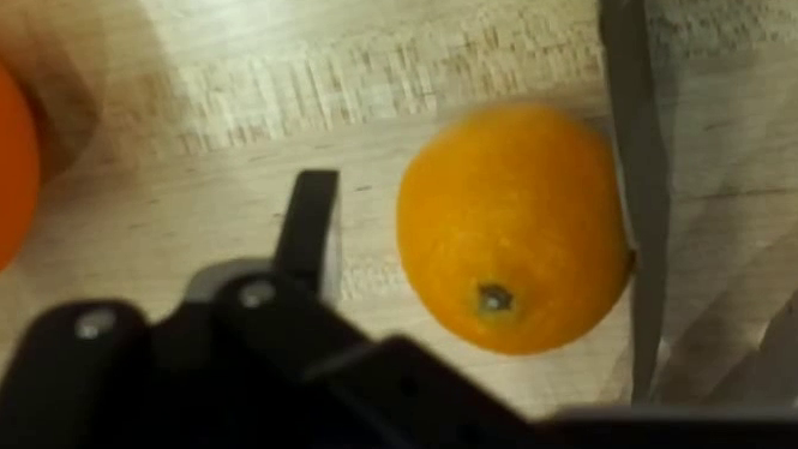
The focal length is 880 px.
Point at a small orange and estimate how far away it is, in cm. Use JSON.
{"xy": [513, 247], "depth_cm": 17.6}
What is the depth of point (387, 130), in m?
0.238
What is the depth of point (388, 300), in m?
0.258
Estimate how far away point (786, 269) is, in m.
0.224
